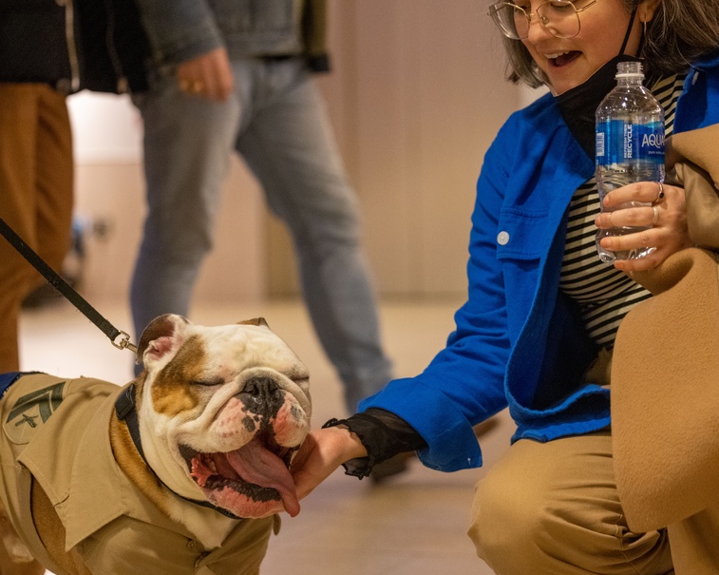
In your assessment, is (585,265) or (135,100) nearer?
(585,265)

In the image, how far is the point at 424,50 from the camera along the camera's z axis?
30.1ft

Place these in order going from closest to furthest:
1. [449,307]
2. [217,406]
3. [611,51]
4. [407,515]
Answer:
[217,406] < [611,51] < [407,515] < [449,307]

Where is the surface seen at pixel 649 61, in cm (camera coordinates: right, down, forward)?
(43, -34, 202)

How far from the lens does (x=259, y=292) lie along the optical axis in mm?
9701

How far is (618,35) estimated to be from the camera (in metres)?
2.00

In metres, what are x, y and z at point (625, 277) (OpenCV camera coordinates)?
(0.40, -0.02, 2.02)

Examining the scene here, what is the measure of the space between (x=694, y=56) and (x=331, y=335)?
195 cm

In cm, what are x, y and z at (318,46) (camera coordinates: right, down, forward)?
(-12, -68, 380)

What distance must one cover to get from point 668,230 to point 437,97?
300 inches

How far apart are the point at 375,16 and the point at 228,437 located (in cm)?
783

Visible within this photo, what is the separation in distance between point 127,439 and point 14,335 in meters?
1.39

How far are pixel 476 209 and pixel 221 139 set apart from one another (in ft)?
5.03

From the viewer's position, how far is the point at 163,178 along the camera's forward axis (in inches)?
144

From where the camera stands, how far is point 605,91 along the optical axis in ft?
6.60

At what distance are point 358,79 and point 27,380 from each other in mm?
7493

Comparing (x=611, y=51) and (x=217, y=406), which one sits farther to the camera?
(x=611, y=51)

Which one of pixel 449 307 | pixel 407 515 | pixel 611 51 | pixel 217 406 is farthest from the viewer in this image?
pixel 449 307

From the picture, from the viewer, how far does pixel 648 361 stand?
66.5 inches

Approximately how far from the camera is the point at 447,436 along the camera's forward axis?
6.60 ft

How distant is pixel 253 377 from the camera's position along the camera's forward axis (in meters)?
1.69

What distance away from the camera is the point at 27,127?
3.05 m

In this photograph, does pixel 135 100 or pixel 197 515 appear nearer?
pixel 197 515
